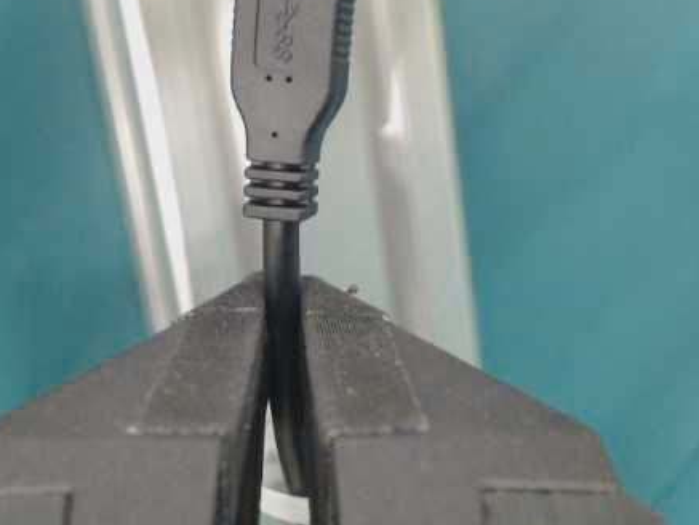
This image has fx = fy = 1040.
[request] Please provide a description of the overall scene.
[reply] Two dark gripper fingers are closed around a black cable that leads up to a USB connector. Behind them, a blurred, shiny silver strip runs from the top to the bottom of the view. The surrounding background is teal.
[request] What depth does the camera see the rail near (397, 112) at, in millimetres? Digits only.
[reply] 202
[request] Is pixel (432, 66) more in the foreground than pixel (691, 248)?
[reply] Yep
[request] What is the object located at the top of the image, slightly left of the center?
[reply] A black USB connector
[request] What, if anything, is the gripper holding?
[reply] The gripper is holding a black cable between its two fingers.
